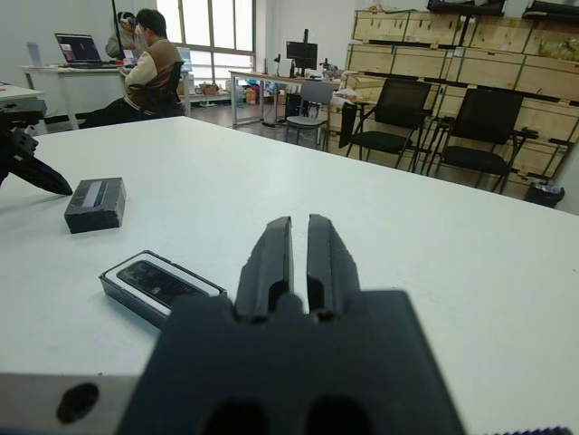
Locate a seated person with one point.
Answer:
[149,68]

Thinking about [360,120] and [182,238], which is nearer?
[182,238]

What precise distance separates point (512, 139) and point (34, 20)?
4685mm

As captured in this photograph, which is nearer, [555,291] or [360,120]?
[555,291]

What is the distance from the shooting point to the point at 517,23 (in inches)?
81.57

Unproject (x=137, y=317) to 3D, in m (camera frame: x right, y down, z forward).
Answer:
(-0.138, 0.073, 0.229)

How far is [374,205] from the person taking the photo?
1.579 feet

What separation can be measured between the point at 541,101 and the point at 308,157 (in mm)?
2433

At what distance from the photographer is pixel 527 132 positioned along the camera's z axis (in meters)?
2.095

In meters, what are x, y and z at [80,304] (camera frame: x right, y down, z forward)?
(-0.193, 0.063, 0.234)

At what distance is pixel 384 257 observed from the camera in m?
0.345

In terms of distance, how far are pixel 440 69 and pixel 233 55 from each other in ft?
11.860

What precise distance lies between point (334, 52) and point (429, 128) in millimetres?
2172

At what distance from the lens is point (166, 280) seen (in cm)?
24.1

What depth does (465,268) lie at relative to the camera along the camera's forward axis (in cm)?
34.2

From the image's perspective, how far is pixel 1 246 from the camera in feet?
0.944

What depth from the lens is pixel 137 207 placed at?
396 millimetres

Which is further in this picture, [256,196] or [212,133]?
[212,133]
